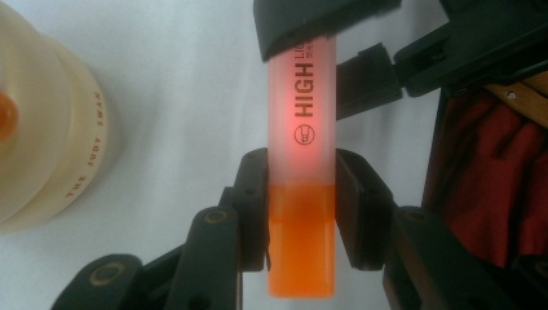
depth of the point at (263, 69) 16.8 centimetres.
Quick check: how far is the point at (263, 69) from the point at (215, 30)? 3.7 centimetres.
distance the point at (524, 70) and the point at (327, 76) 8.5 centimetres.
How far back from the lens is the point at (495, 242)? 22.1 centimetres.
